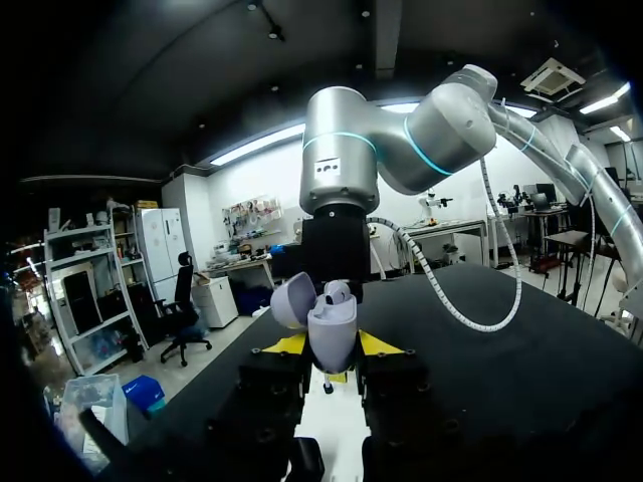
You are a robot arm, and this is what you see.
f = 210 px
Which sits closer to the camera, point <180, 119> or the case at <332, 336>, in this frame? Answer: The case at <332, 336> is in front.
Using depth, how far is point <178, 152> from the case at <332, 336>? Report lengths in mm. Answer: ~4234 mm
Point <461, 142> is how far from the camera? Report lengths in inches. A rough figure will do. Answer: 7 in.
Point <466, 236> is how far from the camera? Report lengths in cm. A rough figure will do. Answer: The depth is 273 cm.
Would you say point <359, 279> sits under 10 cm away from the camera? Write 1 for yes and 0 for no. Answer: 0
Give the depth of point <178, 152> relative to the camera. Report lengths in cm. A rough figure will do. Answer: Close to 268 cm.
